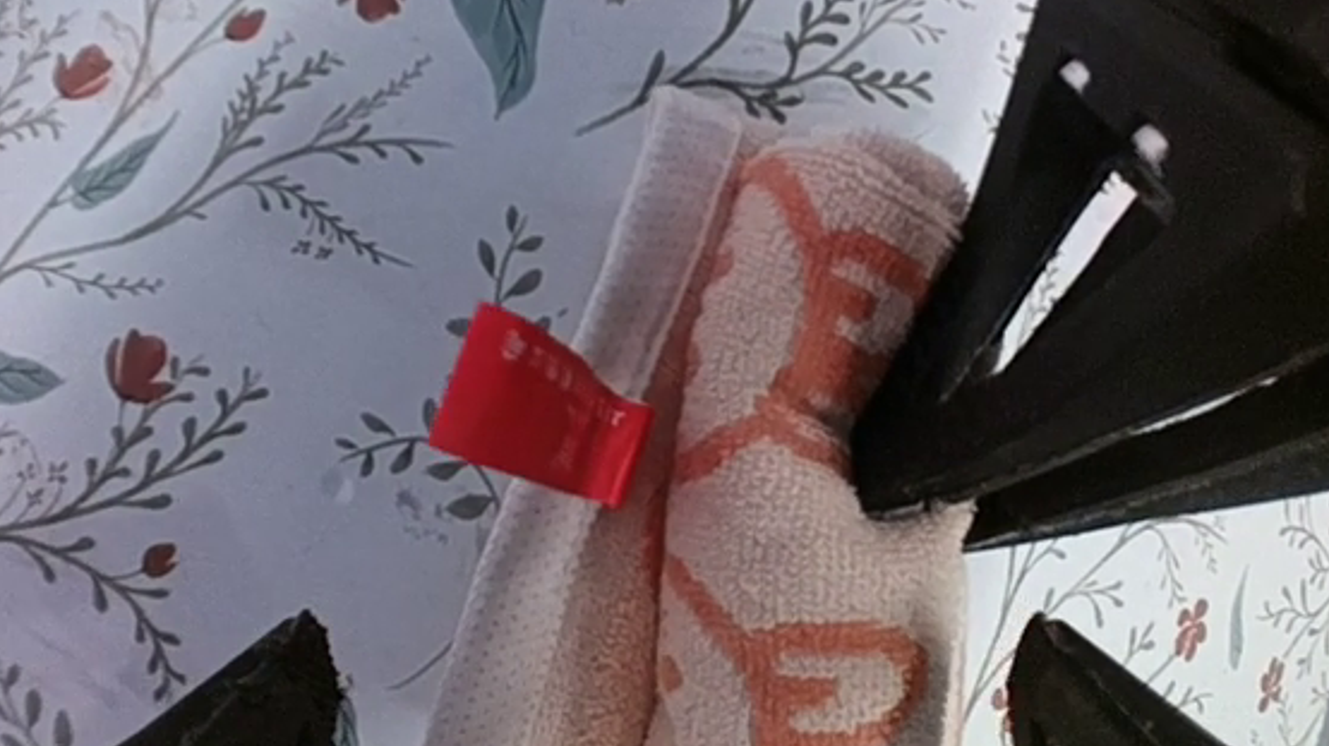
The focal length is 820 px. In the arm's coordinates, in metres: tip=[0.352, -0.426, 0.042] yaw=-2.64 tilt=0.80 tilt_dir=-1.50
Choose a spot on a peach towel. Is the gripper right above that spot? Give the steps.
Peach towel: pixel (744, 680)
Spot straight below the gripper: (645, 659)
Gap right in the image ≈ 0.008 m
Gap up in the image ≈ -0.001 m
Image right, in the arm's axes = (cos(yaw), sin(yaw)) = (cos(-2.64), sin(-2.64)) = (-0.877, -0.481)
Image up, in the arm's axes = (-sin(yaw), cos(yaw)) = (0.481, -0.877)
Move = gap right × image right + gap up × image up = 0.008 × (-0.877, -0.481) + (-0.001) × (0.481, -0.877) = (-0.007, -0.003) m
Target = tip + move = (0.352, -0.426) + (-0.007, -0.003) = (0.345, -0.429) m
Distance to move = √((-0.007)² + (-0.003)²) = 0.008 m
Lined up (within 0.02 m)? 0.008 < 0.02, so yes
